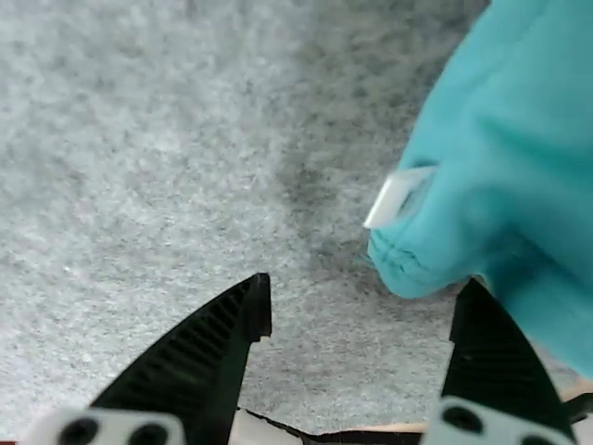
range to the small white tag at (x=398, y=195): 0.116 m
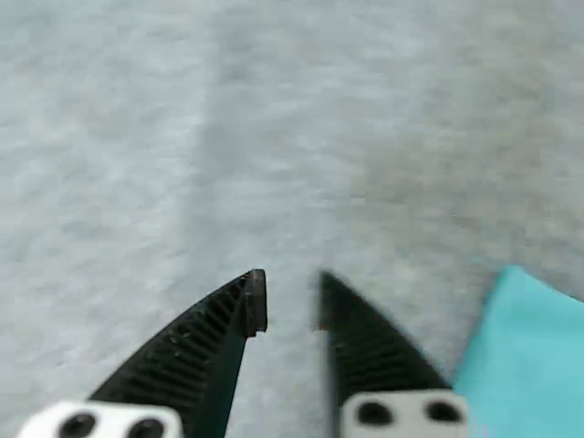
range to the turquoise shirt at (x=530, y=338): 0.211 m
